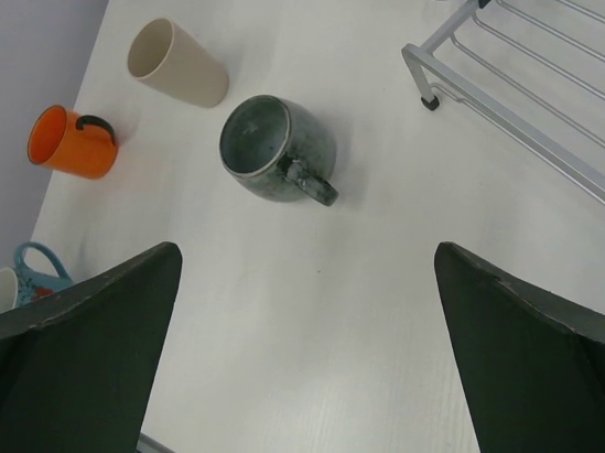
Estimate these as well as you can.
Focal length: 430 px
Operator: Which side of the breakable grey mug, left or right, should a spoon go if it must sit between the breakable grey mug and the beige tumbler in the picture?
Robot: left
Operator: Counting the breakable grey mug and the beige tumbler, how many lie further right in the image than the beige tumbler: none or one?
Robot: one
